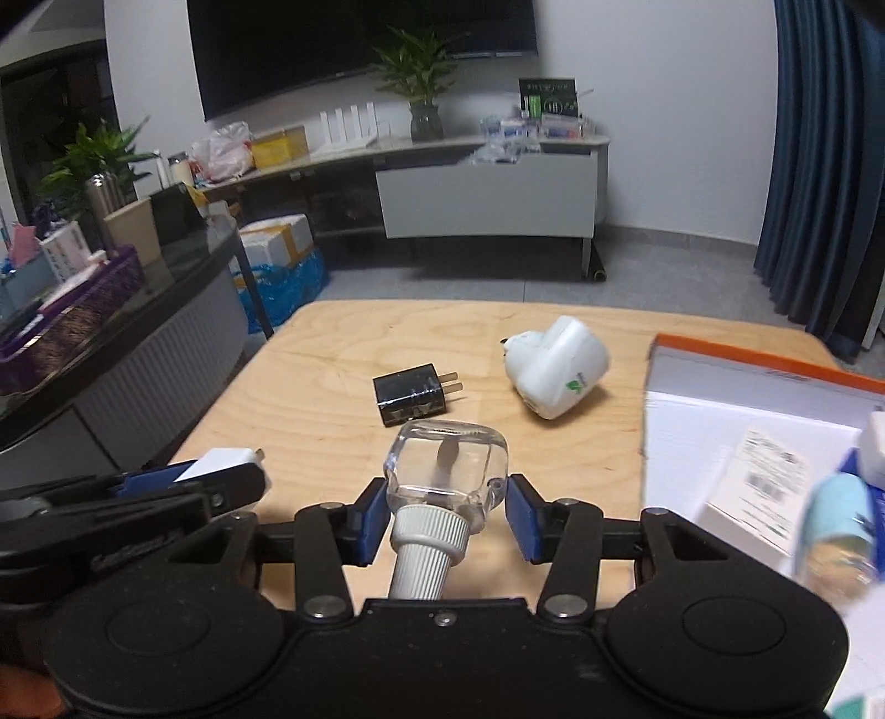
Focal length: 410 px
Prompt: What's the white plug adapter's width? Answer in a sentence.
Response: Edge to edge, the white plug adapter spans 6.1 cm.

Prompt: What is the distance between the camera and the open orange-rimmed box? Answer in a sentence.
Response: The open orange-rimmed box has a depth from the camera of 24.1 cm.

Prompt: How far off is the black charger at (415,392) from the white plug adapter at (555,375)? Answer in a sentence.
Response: The distance of the white plug adapter from the black charger is about 9.2 cm.

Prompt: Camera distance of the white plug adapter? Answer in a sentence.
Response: The range from the camera to the white plug adapter is 24.4 cm.

